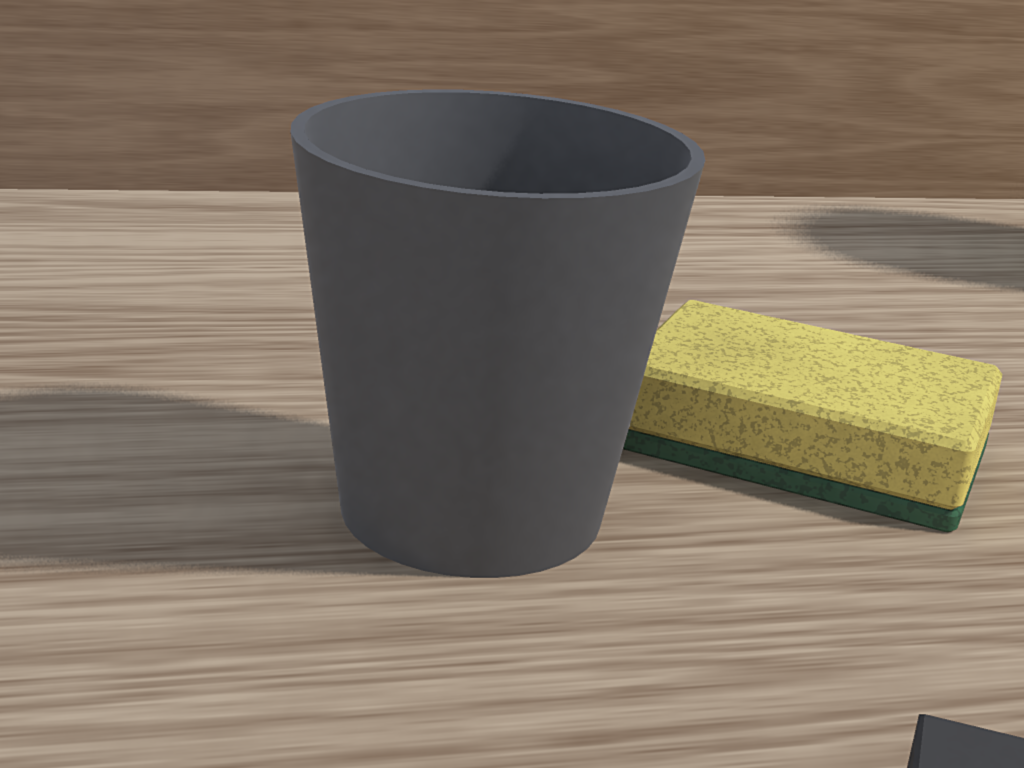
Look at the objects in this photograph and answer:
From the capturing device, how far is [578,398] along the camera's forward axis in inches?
12.50

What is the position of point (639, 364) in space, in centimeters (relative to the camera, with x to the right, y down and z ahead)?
(2.8, -0.4, 33.0)

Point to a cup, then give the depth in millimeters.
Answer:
[485,312], 300 millimeters

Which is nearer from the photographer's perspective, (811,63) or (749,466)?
(749,466)

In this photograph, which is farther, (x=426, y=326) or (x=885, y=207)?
(x=885, y=207)

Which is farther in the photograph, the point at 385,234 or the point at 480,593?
the point at 480,593

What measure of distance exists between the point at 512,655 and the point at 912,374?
0.15 m

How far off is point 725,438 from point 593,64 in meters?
0.53

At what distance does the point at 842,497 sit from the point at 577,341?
0.11 metres

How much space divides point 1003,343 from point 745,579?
7.91 inches

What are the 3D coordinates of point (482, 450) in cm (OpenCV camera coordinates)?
(-0.6, 1.4, 31.8)

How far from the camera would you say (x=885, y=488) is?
0.38m

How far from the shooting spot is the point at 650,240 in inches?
12.08

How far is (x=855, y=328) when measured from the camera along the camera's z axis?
0.50 m

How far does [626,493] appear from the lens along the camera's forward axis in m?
0.38

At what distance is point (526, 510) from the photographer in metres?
0.33

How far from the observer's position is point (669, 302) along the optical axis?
513 mm

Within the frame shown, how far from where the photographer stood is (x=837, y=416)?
37.5 cm
